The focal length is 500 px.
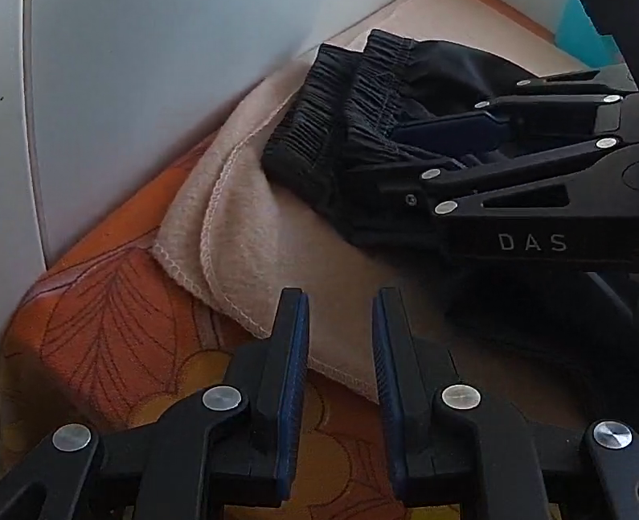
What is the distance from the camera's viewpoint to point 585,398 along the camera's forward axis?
0.184 m

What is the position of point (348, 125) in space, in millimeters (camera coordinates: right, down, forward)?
(12, -57, 204)

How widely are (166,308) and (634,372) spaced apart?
0.182m

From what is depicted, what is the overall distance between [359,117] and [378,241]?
6.1 centimetres

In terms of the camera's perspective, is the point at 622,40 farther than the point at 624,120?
No

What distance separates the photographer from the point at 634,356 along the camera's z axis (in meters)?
0.169

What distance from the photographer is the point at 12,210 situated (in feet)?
0.362

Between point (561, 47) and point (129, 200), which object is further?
point (561, 47)

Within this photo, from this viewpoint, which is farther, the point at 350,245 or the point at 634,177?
the point at 350,245

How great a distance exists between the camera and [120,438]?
0.078 meters

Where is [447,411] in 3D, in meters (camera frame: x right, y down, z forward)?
(0.020, 0.025, 0.077)

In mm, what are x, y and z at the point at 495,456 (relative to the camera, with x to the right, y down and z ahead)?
(25, 30, 66)

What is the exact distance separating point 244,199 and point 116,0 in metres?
0.088

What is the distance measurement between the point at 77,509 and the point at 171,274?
0.101 m

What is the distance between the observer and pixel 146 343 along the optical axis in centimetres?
14.3

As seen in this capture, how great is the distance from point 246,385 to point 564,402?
152mm

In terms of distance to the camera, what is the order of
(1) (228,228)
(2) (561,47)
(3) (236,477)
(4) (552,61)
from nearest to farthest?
(3) (236,477), (1) (228,228), (4) (552,61), (2) (561,47)

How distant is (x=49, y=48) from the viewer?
0.310 feet

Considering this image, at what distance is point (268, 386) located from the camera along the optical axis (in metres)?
0.085

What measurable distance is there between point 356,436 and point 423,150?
0.397 ft

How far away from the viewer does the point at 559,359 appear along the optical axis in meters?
0.178

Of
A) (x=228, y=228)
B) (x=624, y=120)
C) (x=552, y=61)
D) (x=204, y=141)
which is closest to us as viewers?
(x=624, y=120)

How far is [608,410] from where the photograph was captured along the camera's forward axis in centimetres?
17.4
